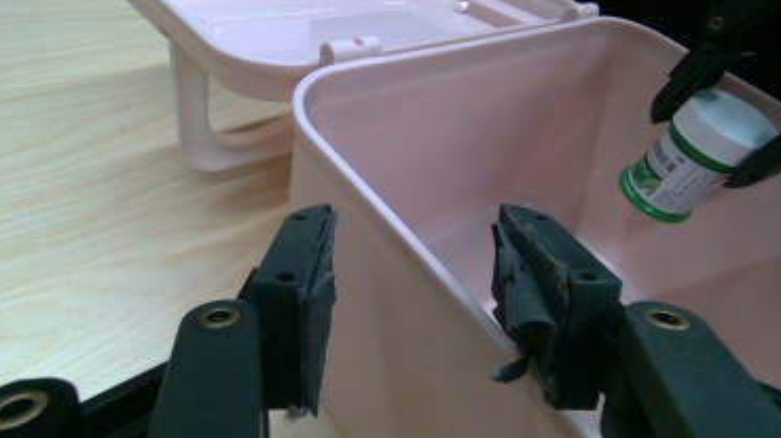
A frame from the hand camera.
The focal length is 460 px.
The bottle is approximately 33 mm in width.
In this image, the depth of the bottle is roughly 196 mm.
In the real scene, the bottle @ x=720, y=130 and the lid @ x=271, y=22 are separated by 226 mm, point to point.
